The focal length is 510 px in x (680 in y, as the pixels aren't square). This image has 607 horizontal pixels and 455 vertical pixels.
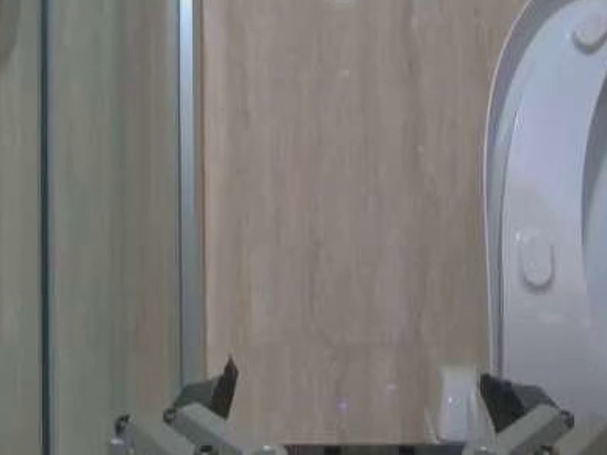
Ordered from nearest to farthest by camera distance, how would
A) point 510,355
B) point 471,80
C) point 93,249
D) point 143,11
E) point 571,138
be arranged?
point 510,355, point 571,138, point 93,249, point 143,11, point 471,80

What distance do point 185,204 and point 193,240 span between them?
0.148ft

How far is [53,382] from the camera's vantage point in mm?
535

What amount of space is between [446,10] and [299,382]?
0.525 metres

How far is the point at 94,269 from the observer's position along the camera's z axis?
2.001 feet

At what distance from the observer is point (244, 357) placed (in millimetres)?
834

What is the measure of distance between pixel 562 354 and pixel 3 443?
50.4 centimetres

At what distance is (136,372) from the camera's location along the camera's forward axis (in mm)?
741

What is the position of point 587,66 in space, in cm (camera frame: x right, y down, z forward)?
(31.3, -13.4, 53.7)

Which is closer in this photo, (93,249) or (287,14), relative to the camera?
(93,249)

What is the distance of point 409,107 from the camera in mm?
842

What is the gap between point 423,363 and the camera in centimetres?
80.2

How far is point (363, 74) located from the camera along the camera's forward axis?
85.5 centimetres

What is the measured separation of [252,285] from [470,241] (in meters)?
0.360

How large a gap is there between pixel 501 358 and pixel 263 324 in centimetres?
45.8

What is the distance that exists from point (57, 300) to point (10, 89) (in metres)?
0.162

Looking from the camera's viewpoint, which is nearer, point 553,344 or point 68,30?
point 553,344

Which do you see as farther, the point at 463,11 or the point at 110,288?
the point at 463,11

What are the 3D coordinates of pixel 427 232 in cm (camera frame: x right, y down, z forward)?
(20.3, 0.6, 82.2)

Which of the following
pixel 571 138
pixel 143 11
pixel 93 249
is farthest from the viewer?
pixel 143 11

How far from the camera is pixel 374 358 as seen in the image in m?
0.809

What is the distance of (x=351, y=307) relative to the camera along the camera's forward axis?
0.822m

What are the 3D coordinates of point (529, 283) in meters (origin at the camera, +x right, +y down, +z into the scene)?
(0.210, 0.039, 0.459)
